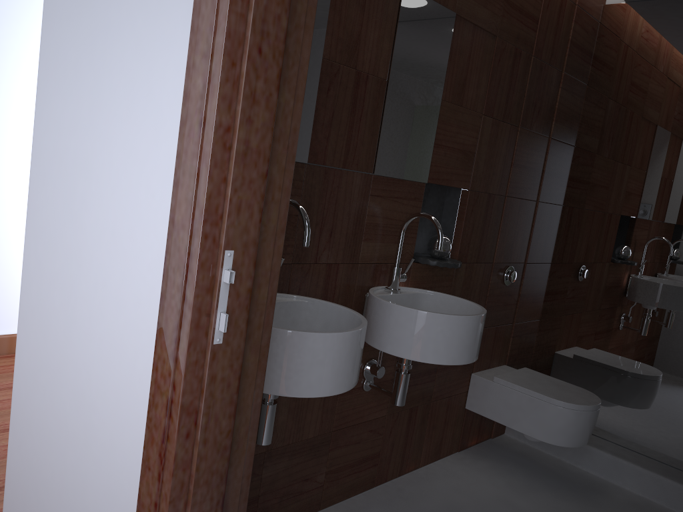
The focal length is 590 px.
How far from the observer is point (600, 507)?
259cm

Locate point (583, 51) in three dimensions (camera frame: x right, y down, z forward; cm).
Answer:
(122, -103, 298)

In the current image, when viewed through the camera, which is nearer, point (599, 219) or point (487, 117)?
point (487, 117)

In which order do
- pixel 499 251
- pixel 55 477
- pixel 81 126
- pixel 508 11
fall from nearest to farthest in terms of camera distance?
pixel 81 126 < pixel 55 477 < pixel 508 11 < pixel 499 251

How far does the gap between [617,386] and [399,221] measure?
5.28ft

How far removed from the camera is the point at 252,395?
96cm

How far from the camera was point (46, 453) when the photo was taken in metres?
1.30

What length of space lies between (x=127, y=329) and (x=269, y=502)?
121 centimetres

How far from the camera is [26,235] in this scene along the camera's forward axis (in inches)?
55.0

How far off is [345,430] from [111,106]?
1.54 metres

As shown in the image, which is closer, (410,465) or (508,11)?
(508,11)

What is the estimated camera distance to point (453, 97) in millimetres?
2303

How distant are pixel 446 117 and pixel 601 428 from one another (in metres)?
1.85

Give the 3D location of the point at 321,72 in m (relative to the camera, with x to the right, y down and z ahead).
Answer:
(-0.06, -0.56, 1.80)

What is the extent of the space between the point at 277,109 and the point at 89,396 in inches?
27.1

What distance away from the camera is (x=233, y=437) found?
37.2 inches

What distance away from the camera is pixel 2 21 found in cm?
295

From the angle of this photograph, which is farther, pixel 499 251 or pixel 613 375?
pixel 613 375

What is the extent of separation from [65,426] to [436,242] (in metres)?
1.55

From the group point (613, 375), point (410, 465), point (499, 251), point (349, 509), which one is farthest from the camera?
point (613, 375)

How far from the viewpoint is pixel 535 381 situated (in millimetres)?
2786

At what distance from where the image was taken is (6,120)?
3053 millimetres

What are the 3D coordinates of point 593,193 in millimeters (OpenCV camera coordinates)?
(1310, -324, 3070)
